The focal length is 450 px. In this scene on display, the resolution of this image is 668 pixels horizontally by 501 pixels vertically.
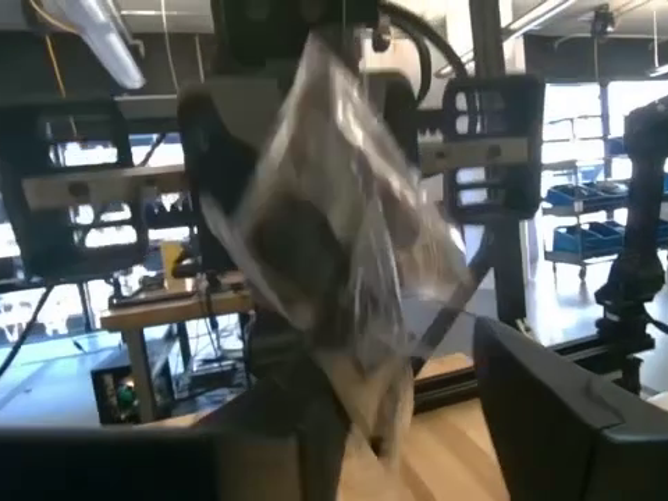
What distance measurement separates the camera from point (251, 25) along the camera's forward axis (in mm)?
163

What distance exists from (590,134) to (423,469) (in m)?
4.836

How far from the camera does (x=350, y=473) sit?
1.726 ft

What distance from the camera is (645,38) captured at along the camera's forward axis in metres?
4.505

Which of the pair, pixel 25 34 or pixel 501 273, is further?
pixel 25 34

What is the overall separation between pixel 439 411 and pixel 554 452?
2.052ft

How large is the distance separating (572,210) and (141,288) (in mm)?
3683

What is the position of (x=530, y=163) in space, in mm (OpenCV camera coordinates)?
(78, -34, 171)

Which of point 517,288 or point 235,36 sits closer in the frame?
point 235,36

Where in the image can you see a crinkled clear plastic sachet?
[351,265]

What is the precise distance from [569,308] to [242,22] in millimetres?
3807

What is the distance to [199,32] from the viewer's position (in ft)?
12.953

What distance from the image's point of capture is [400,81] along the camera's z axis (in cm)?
15.4

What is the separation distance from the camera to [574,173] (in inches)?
163.35

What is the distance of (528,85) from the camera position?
163 mm

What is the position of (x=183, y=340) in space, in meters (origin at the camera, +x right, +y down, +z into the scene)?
(-0.915, 0.550, 2.850)

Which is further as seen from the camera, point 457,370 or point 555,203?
point 555,203

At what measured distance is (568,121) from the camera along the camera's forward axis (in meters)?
4.358
